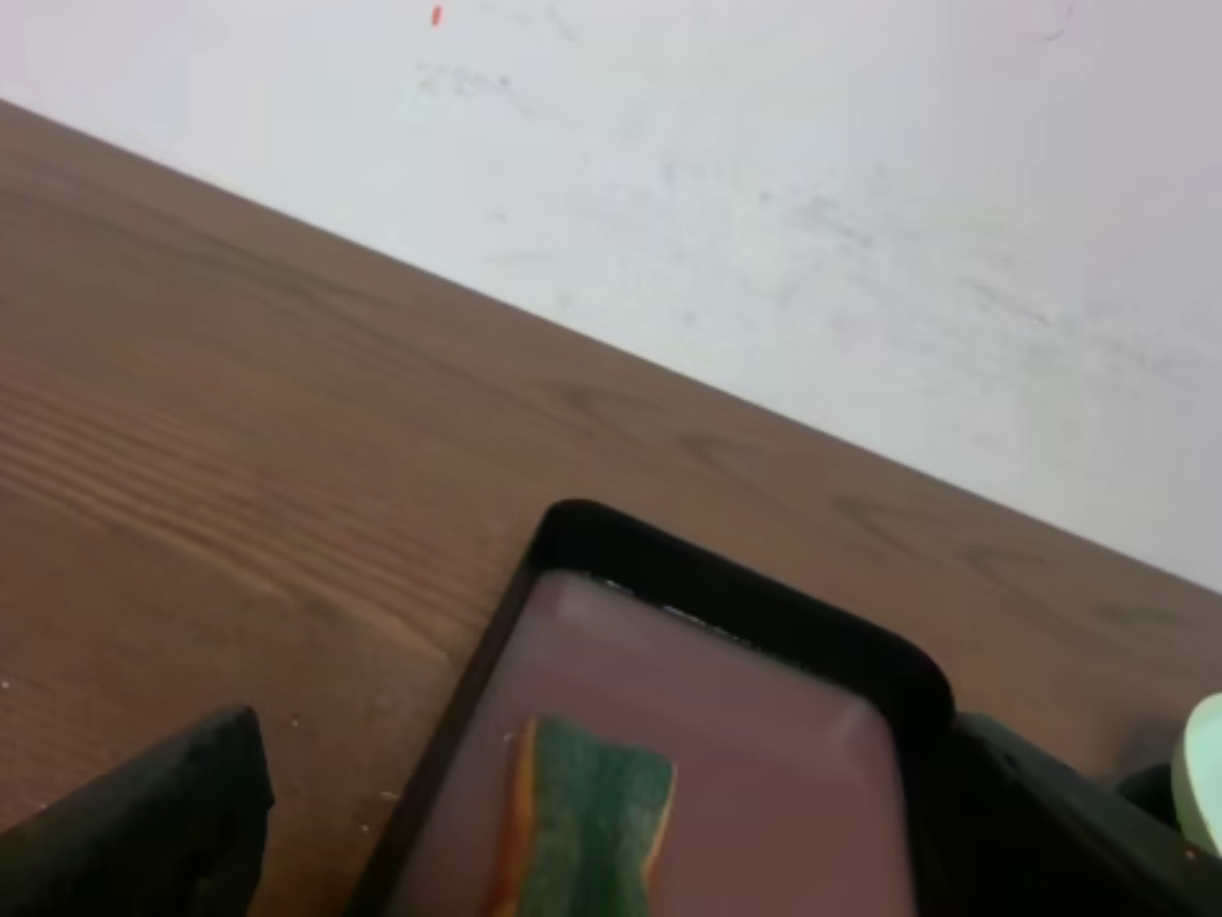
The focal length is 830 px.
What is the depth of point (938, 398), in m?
0.60
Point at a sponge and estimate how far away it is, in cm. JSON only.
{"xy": [596, 803], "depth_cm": 25.1}
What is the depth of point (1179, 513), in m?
0.62
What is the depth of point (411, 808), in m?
0.25
